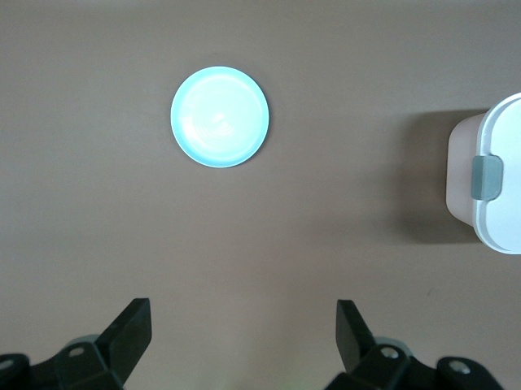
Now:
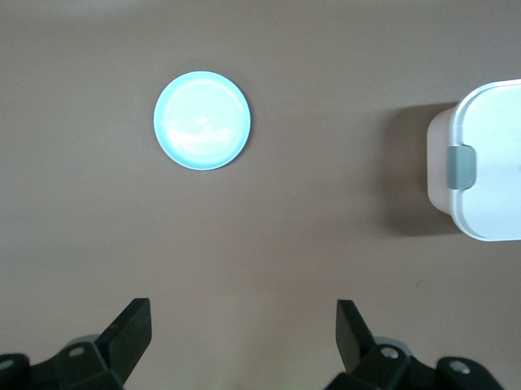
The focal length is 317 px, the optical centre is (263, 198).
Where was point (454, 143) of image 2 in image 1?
[481, 152]
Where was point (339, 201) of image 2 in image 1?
[354, 204]
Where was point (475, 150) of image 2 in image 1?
[502, 161]
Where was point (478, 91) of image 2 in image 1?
[509, 100]
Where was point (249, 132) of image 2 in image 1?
[267, 130]
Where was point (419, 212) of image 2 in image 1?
[436, 219]
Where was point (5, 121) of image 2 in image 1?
[19, 109]
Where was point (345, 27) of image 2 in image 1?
[371, 27]
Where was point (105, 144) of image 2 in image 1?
[119, 136]
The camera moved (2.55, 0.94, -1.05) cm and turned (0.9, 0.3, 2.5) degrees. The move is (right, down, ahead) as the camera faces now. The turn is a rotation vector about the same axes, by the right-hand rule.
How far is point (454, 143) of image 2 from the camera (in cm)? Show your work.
Same point in image 1: (481, 152)
Lens distortion: small
With the camera's turn undone = (481, 152) rotated by (-0.9, -0.3, -2.5) degrees = (476, 148)
Disparity in x = 476 - 454 = 22 px
Pixels from centre = 476 - 263 = 213 px
Depth = (focal length * move right - pixels from centre * move ahead) / disparity = (317 * 2.55 - 213 * (-1.05)) / 22 = (808.35 - (-223.65)) / 22 = 1032 / 22 = 46.9 cm
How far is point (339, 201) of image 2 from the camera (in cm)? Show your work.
Same point in image 1: (354, 204)
Lens distortion: small
With the camera's turn undone = (354, 204) rotated by (-0.9, -0.3, -2.5) degrees = (353, 205)
Disparity in x = 353 - 339 = 14 px
Pixels from centre = 353 - 263 = 90 px
Depth = (focal length * move right - pixels from centre * move ahead) / disparity = (317 * 2.55 - 90 * (-1.05)) / 14 = (808.35 - (-94.5)) / 14 = 902.85 / 14 = 64.5 cm
